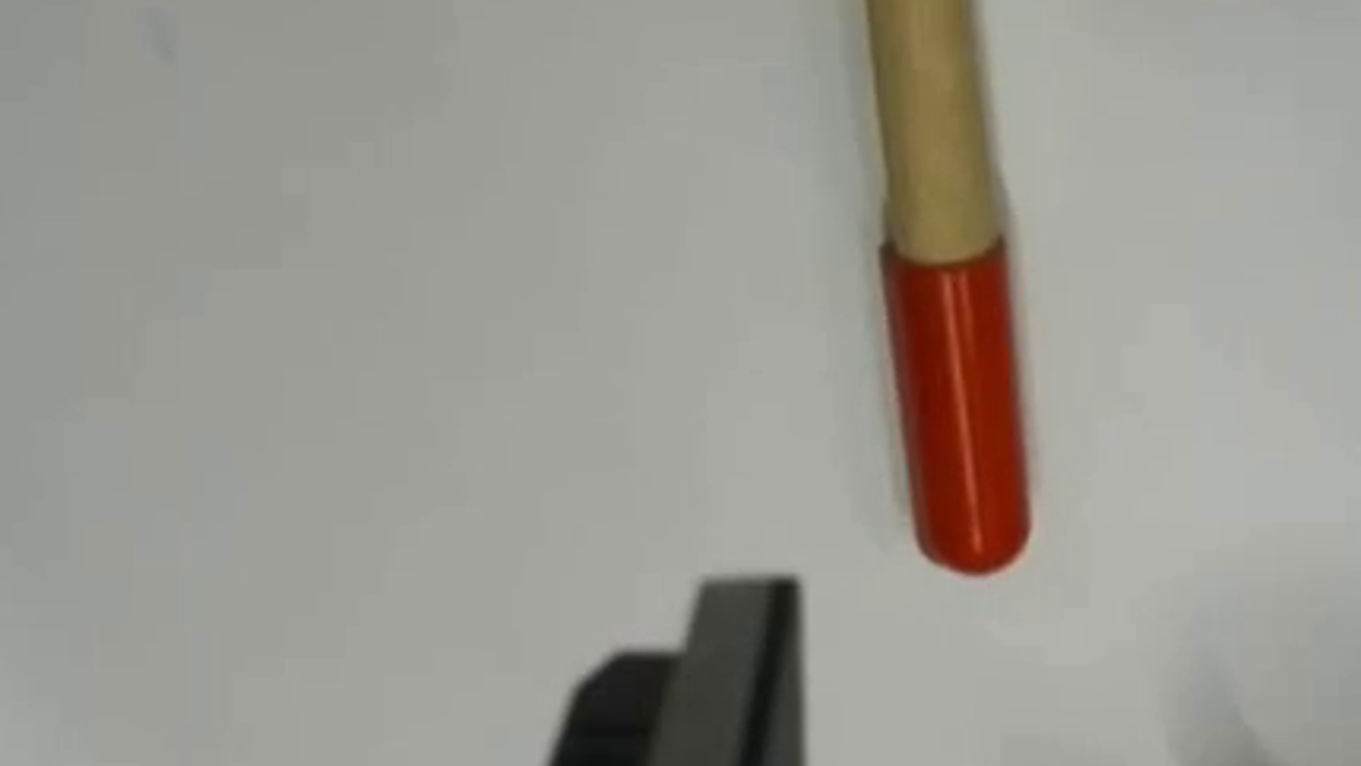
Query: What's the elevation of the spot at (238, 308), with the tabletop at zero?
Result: Relative to the tabletop, the height of the spot at (238, 308) is 0.0 cm.
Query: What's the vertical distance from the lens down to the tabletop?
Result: The lens's height over the tabletop is 27.8 cm.
